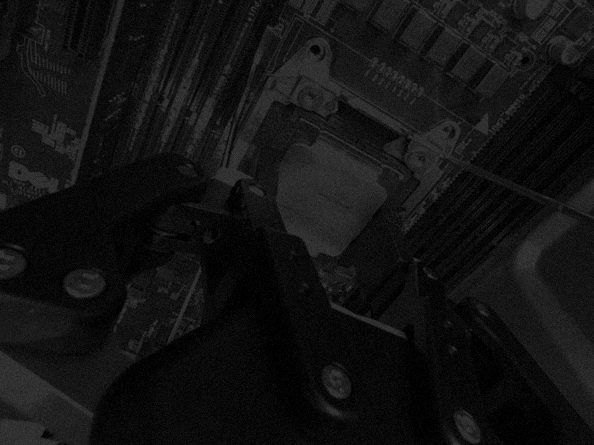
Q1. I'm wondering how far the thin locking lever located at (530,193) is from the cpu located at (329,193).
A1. 6.6 cm

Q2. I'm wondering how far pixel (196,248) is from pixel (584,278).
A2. 14.1 cm

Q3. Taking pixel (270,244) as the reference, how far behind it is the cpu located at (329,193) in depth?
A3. 6.0 cm

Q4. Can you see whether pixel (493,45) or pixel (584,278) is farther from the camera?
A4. pixel (584,278)

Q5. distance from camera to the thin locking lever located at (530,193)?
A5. 10.4 cm

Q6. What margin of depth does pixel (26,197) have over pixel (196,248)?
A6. 5.3 cm

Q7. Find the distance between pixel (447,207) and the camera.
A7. 15.5 cm

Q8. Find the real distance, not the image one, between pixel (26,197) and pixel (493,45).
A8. 18.7 cm

